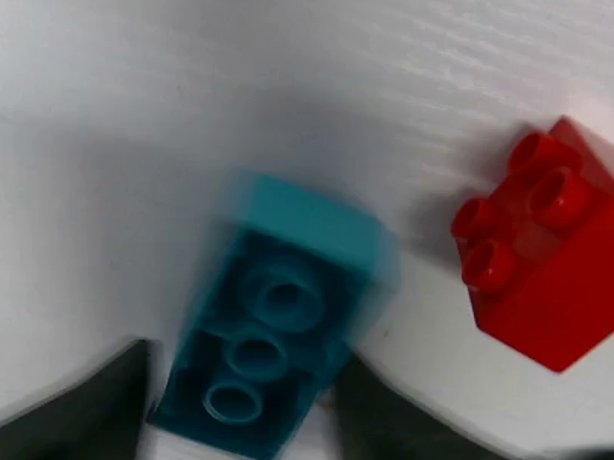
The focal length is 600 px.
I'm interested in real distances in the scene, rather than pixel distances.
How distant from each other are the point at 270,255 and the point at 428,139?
38mm

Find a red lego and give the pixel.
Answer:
(578,268)

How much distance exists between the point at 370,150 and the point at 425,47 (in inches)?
0.84

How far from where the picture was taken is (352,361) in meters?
0.122

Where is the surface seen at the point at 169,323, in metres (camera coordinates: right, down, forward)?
(-0.035, 0.024, 0.149)

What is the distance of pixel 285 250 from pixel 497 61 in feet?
0.167

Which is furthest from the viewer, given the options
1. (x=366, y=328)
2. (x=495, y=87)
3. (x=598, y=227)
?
(x=366, y=328)

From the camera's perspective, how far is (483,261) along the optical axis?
0.105 metres

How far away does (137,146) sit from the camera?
125 millimetres

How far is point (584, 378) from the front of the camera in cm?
14.7

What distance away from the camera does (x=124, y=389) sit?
0.102 metres

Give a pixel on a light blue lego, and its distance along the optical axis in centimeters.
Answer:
(273, 322), 12.1 centimeters

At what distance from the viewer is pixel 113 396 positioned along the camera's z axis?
97 millimetres

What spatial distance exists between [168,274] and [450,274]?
65 mm

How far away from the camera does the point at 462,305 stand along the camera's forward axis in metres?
0.139

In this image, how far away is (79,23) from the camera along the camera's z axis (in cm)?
11.3

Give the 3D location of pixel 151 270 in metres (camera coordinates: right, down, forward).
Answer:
(-0.037, 0.010, 0.141)

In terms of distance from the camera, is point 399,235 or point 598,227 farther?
point 399,235

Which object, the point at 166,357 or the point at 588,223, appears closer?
the point at 588,223
